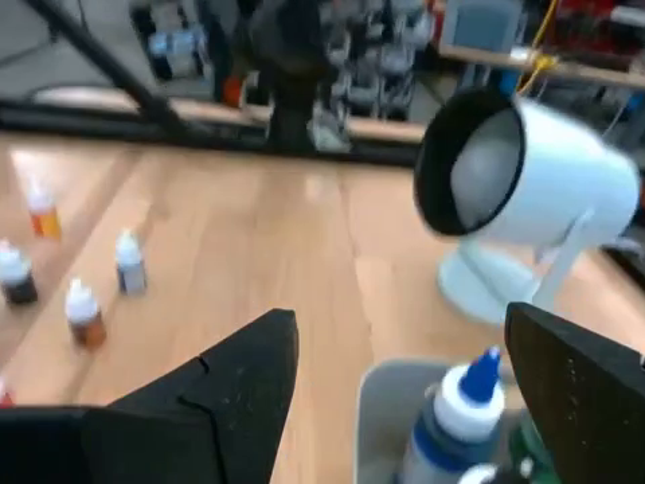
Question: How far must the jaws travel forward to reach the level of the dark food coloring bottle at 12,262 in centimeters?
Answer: 17.2

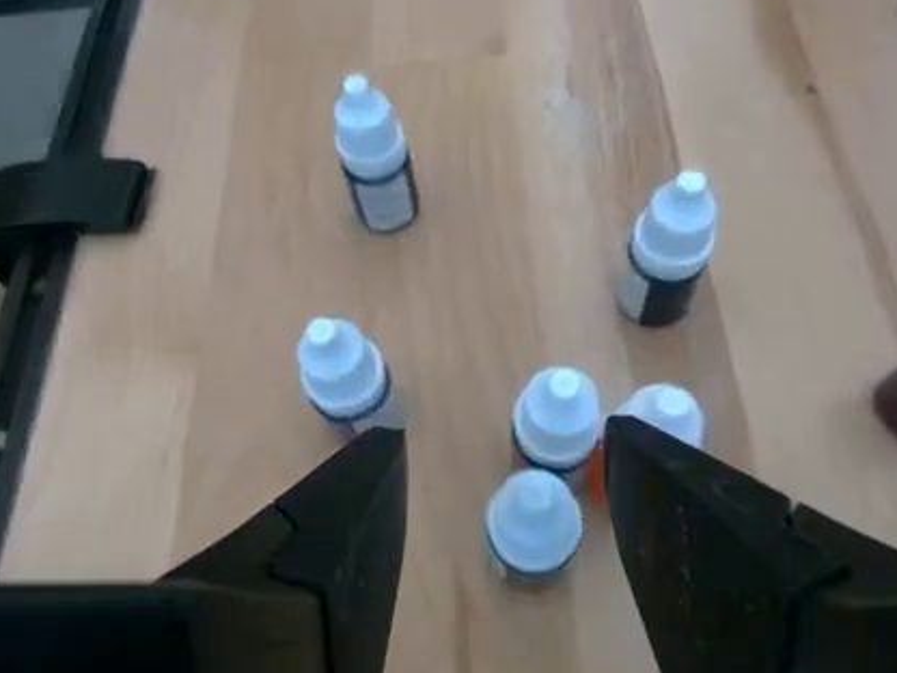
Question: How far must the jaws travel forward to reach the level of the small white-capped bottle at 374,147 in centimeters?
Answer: 8.5

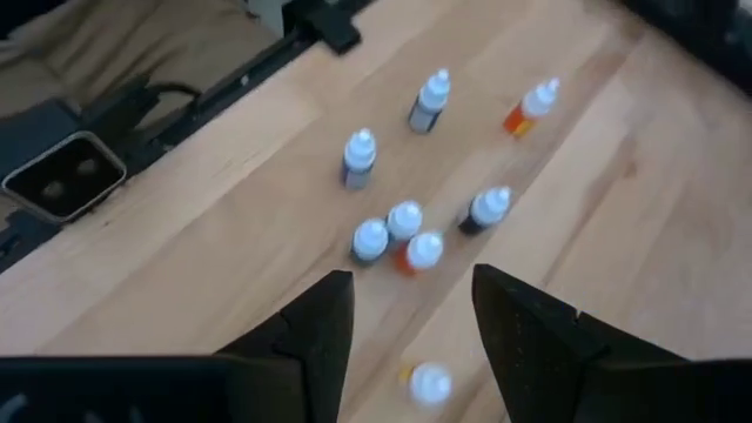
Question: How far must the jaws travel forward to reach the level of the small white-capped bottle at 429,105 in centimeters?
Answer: 15.4

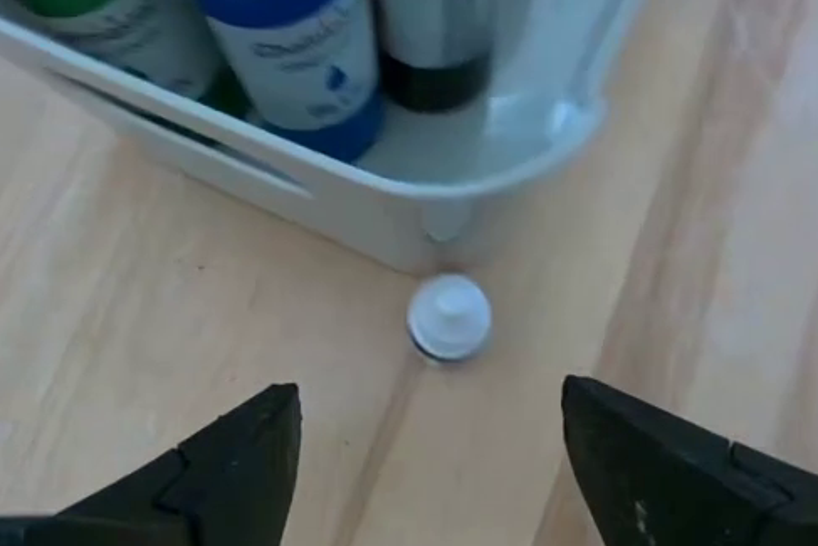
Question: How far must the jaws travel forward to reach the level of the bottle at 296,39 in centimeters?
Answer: 1.7

